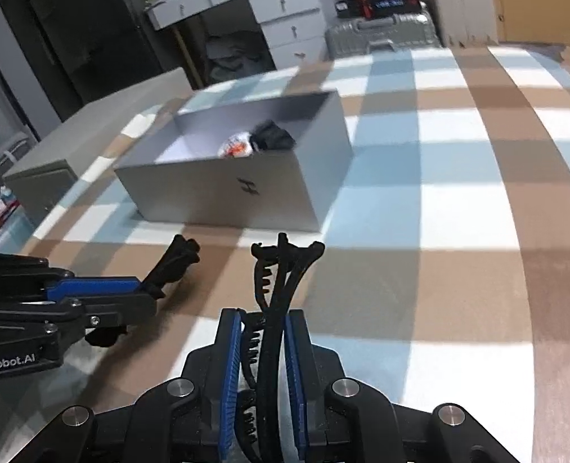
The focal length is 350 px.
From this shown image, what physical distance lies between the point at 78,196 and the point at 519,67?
0.64 metres

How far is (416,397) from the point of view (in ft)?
0.45

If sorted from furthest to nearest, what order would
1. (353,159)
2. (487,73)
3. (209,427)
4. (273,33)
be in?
(273,33)
(487,73)
(353,159)
(209,427)

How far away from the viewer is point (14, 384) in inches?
7.94

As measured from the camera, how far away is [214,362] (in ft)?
0.29

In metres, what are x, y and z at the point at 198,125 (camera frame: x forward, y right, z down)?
(0.334, -0.087, -0.108)

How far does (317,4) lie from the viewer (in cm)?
141.1

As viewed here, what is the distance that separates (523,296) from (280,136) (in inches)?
8.13

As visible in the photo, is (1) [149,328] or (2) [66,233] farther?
(2) [66,233]

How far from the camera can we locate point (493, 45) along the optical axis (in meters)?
1.14

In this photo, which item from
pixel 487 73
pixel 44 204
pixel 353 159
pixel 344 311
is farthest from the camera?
pixel 44 204

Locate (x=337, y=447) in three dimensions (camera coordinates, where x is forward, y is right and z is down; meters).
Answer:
(0.065, 0.012, 0.048)

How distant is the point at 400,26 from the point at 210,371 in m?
1.46

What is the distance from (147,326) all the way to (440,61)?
0.48m

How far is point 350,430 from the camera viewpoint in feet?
0.22

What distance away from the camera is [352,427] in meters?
0.07

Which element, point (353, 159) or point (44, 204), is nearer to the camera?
point (353, 159)

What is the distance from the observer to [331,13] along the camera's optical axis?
4.991 feet

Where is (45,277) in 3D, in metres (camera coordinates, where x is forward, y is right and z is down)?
(0.171, -0.143, 0.028)

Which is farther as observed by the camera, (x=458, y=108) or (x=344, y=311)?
(x=458, y=108)

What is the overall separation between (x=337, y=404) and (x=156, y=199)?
0.828 ft

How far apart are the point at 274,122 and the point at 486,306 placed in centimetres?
20.5

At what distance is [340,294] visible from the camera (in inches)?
7.61
